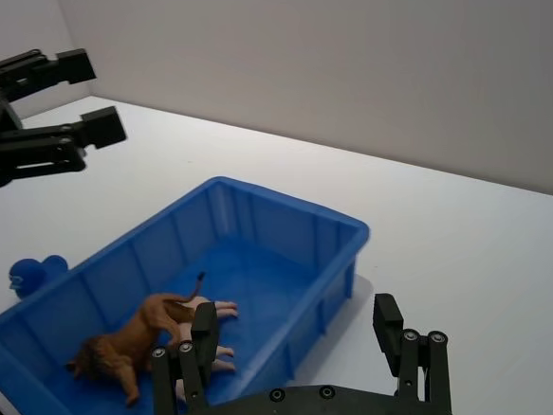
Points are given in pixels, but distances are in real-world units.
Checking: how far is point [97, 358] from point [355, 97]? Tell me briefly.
It's about 43.8 centimeters.
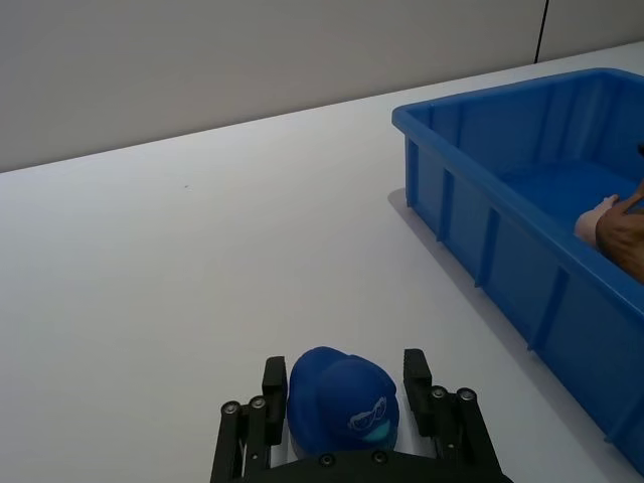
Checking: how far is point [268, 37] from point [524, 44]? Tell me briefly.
It's about 35.0 centimeters.
